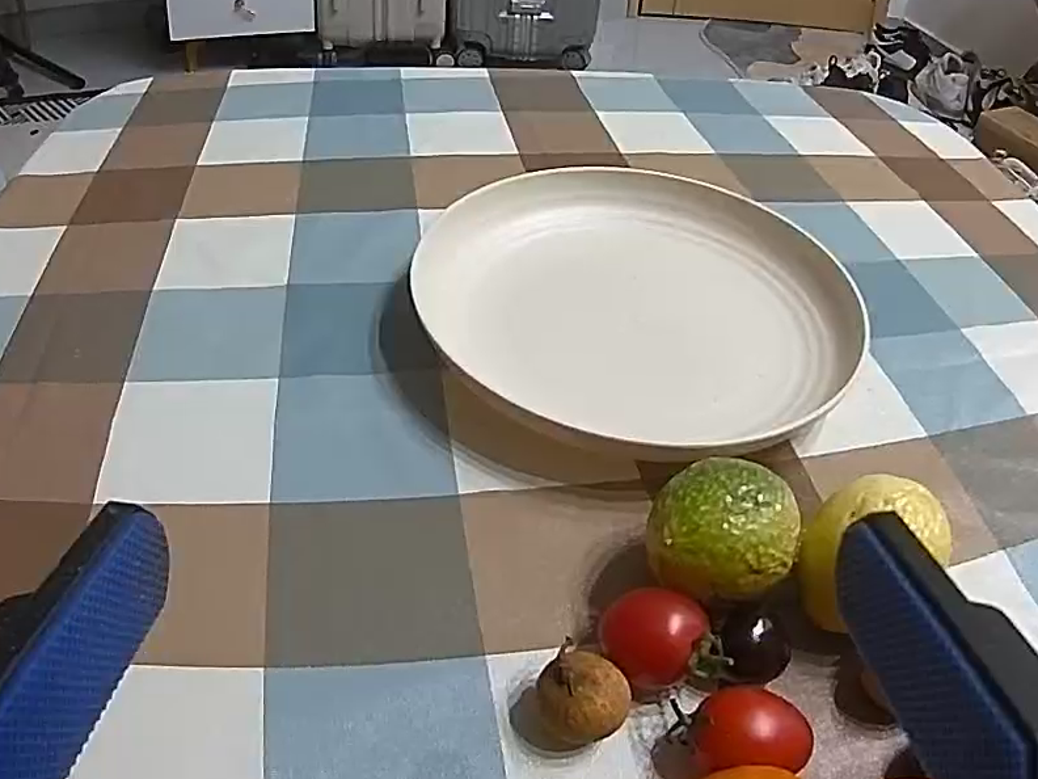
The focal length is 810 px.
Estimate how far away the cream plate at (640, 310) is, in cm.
35.0
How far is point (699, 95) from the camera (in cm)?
60.0
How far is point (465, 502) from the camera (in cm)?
26.9
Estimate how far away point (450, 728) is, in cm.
19.9
